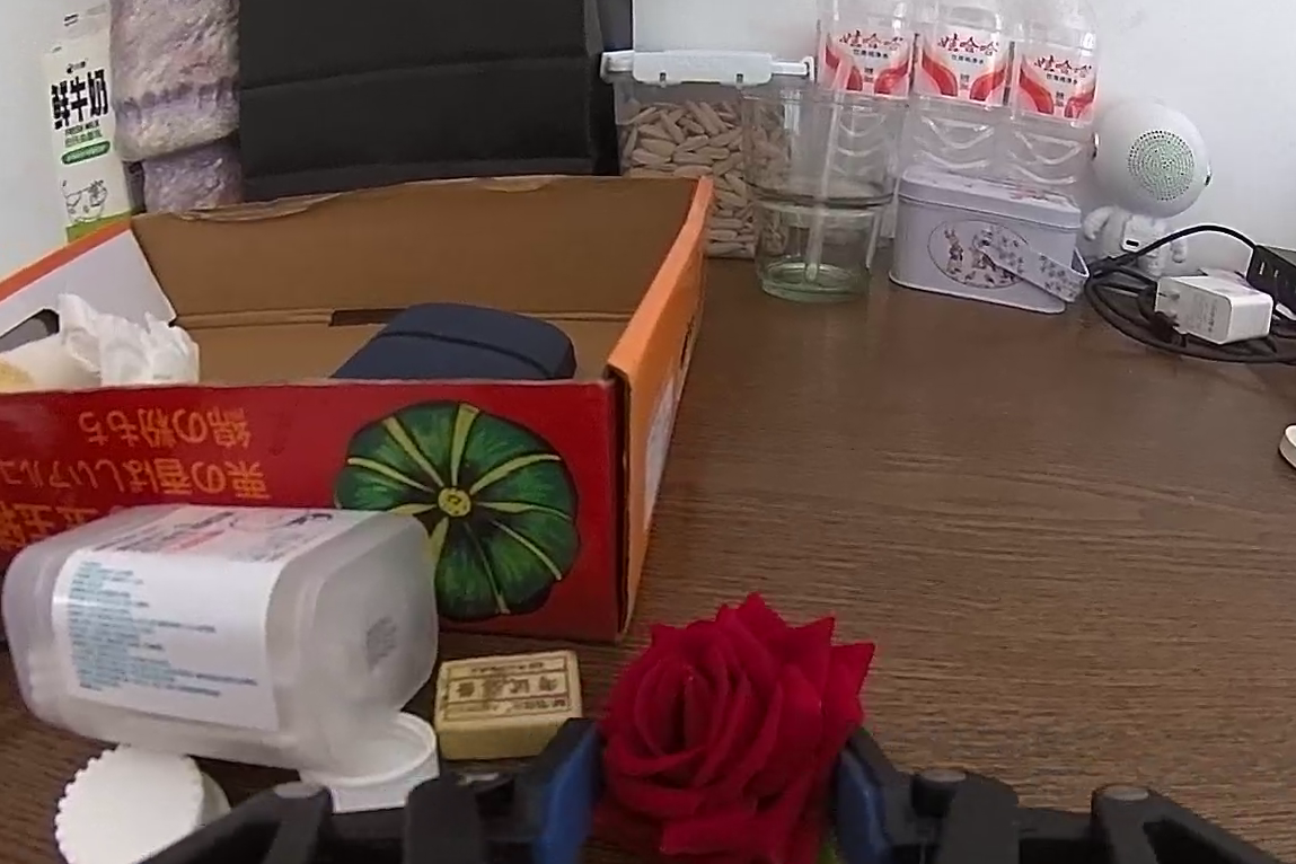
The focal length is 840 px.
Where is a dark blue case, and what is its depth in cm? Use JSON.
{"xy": [461, 345], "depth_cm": 25.5}
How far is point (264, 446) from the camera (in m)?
0.171
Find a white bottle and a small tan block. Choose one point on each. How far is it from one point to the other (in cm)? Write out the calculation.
White bottle: at (216, 616), depth ≈ 12.5 cm
Small tan block: at (508, 687), depth ≈ 17.7 cm
Offset in the image plane ≈ 4.5 cm
Depth offset = 17.7 - 12.5 = 5.2 cm
Total distance = sqrt(offset in the image plane^2 + depth offset^2) = sqrt(4.5^2 + 5.2^2) = 6.9 cm
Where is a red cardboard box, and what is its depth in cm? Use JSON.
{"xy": [148, 458], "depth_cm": 17.6}
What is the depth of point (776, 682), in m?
0.128
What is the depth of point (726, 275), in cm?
45.8
